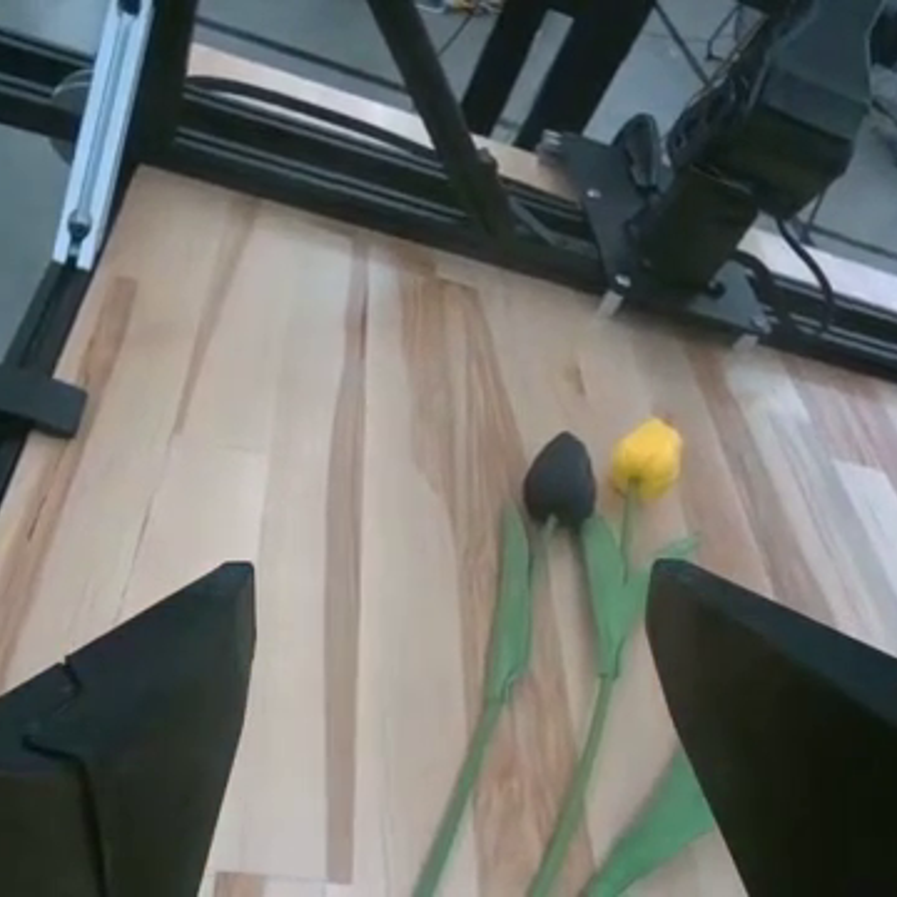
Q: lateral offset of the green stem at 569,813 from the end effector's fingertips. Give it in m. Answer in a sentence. The sideways correction needed to align the end effector with the green stem at 569,813 is 0.060 m right.
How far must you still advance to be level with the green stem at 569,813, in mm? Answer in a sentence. Looking down the gripper's axis, the fingertips are behind the green stem at 569,813 by 135 mm.
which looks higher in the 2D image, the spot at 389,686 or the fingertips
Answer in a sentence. In the 2D image, the fingertips appear higher than the spot at 389,686.
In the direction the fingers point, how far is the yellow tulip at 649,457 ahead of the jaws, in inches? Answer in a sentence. Along the gripper's pointing direction, the yellow tulip at 649,457 lies ahead of the fingertips by 11.0 in.
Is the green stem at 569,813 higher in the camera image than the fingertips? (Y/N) N.
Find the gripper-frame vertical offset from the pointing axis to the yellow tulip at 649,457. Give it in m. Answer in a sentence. In the gripper's own frame, the vertical correction needed to align with the yellow tulip at 649,457 is 0.088 m down.
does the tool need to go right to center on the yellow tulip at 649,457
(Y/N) Y
